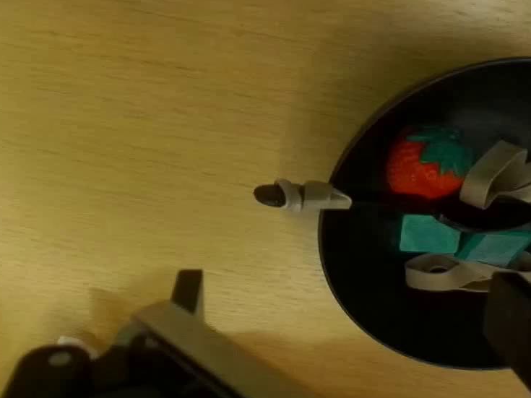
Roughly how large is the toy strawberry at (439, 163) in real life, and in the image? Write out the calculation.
Actual size ≈ 4.2 cm
Endpoints: (388, 153), (468, 169)
Size in the image = √((468 - 388)² + (169 - 153)²) = 82 px
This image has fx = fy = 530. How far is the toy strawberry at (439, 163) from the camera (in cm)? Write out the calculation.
Distance from the camera = focal length × actual size / size in the image = 530 × 4.2 / 82 = 27.1 cm
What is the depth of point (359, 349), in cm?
38.5
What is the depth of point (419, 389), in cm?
39.6
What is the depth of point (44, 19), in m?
0.302
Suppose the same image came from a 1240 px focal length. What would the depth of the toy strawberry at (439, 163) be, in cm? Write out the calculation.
Distance from the camera = focal length × actual size / size in the image = 1240 × 4.2 / 82 = 63.5 cm
